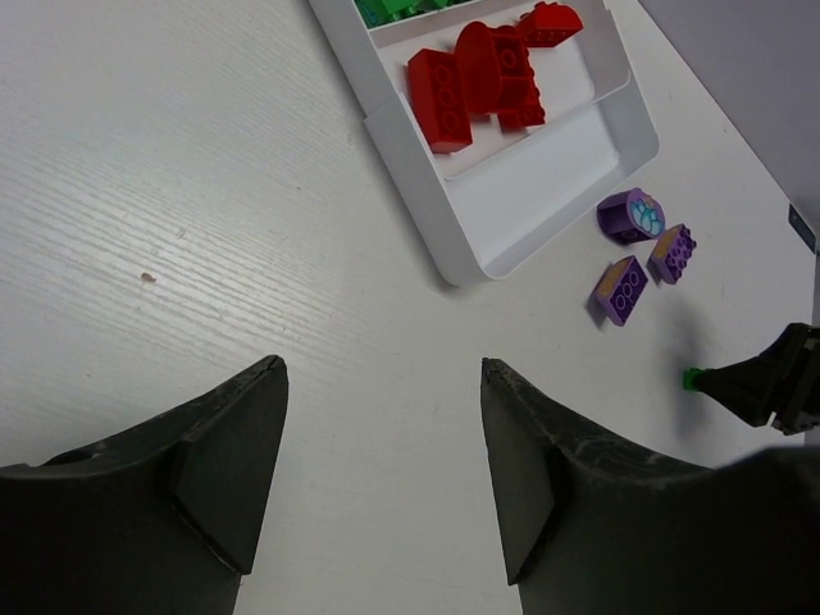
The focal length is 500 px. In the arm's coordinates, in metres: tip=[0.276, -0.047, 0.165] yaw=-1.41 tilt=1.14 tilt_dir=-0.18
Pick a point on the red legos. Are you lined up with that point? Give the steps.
Red legos: at (479, 78)
Going straight down, the gripper lands at: (226, 375)
Offset right in the image ~ 0.154 m
Offset up in the image ~ 0.210 m
Image right, in the arm's axes = (cos(yaw), sin(yaw)) = (cos(-1.41), sin(-1.41)) = (0.160, -0.987)
Image up, in the arm's axes = (-sin(yaw), cos(yaw)) = (0.987, 0.160)
Move = offset right * image right + offset up * image up = 0.154 * (0.160, -0.987) + 0.210 * (0.987, 0.160) = (0.232, -0.118) m
Goal = tip + move = (0.276, -0.047) + (0.232, -0.118) = (0.508, -0.165) m
Distance to move = sqrt(0.232**2 + (-0.118)**2) = 0.260 m
Lined up (within 0.02 m)? 0.260 >= 0.02, so no
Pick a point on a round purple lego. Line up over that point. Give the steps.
Round purple lego: at (632, 213)
Going straight down, the gripper lands at: (226, 375)
Offset right in the image ~ 0.338 m
Offset up in the image ~ 0.147 m
Image right, in the arm's axes = (cos(yaw), sin(yaw)) = (cos(-1.41), sin(-1.41)) = (0.160, -0.987)
Image up, in the arm's axes = (-sin(yaw), cos(yaw)) = (0.987, 0.160)
Move = offset right * image right + offset up * image up = 0.338 * (0.160, -0.987) + 0.147 * (0.987, 0.160) = (0.199, -0.310) m
Goal = tip + move = (0.276, -0.047) + (0.199, -0.310) = (0.475, -0.357) m
Distance to move = sqrt(0.199**2 + (-0.310)**2) = 0.368 m
Lined up already (within 0.02 m)? 0.368 >= 0.02, so no
